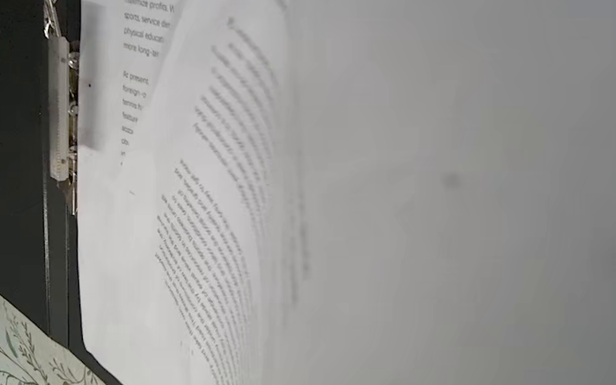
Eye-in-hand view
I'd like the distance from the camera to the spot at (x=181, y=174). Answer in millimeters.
Approximately 208 millimeters
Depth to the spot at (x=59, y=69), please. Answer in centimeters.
Approximately 23 centimeters
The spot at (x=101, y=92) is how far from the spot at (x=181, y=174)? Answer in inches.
Approximately 3 inches
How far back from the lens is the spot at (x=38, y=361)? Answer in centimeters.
Approximately 35 centimeters
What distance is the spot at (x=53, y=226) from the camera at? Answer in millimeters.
Approximately 285 millimeters
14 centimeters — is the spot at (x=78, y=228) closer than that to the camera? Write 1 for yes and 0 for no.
0
